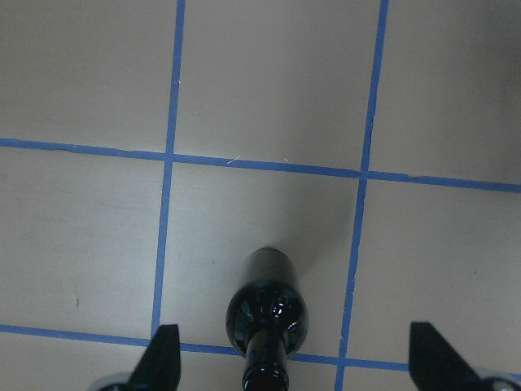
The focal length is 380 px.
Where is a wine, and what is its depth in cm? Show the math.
Position in the image: (266, 315)
Edges: (226, 319), (306, 319)
Size in the image = 306 - 226 = 80 px
Physical size ≈ 6.8 cm
Distance = focal length × physical size / size in the image = 380 × 6.8 / 80 = 32.3 cm
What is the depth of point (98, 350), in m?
0.486
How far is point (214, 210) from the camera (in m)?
0.470
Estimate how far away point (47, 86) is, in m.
0.464
